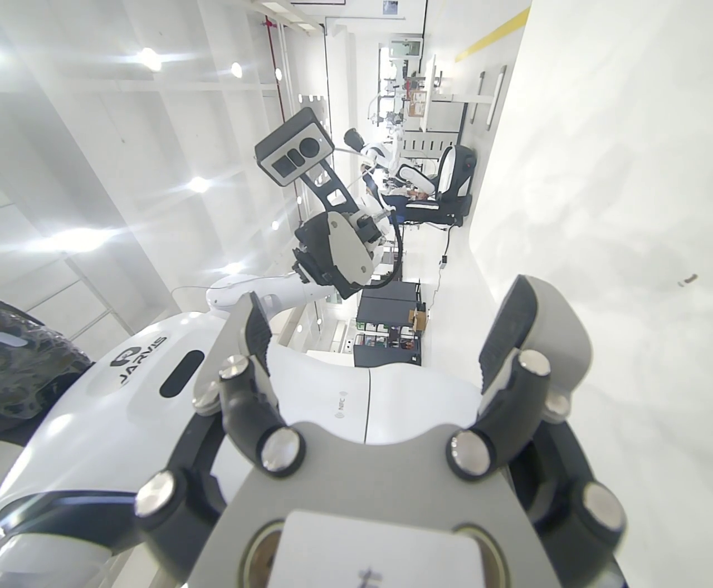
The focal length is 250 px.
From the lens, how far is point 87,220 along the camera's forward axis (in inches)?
124.77

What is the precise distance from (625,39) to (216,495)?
41.3 cm

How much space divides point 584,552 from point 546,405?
2.9cm

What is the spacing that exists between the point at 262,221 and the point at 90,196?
9.351 feet

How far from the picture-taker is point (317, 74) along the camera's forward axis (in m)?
6.089

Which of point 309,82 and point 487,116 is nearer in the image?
point 487,116

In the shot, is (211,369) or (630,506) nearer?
(211,369)

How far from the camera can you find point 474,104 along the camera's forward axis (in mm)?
2750

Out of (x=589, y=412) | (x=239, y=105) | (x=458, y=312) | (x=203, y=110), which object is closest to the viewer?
(x=589, y=412)

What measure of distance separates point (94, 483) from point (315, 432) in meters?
0.406

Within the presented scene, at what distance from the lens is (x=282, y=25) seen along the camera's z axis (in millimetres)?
5823

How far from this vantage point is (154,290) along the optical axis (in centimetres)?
397.4

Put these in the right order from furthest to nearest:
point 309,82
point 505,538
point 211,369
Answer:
point 309,82
point 211,369
point 505,538

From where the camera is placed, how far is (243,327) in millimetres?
94

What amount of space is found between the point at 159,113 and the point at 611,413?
562.7cm

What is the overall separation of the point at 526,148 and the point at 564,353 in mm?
413

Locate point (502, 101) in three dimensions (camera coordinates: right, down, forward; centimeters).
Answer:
(106.5, -148.7, 212.5)

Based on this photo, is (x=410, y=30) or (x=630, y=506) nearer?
(x=630, y=506)

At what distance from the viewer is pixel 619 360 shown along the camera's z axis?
20.8 cm

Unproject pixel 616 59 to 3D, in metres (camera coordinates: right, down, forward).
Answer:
(0.225, -0.203, 0.233)

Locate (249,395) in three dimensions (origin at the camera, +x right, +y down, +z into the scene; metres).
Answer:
(-0.036, 0.034, 0.070)

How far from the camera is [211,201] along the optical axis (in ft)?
15.304

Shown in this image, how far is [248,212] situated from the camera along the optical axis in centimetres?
548.8
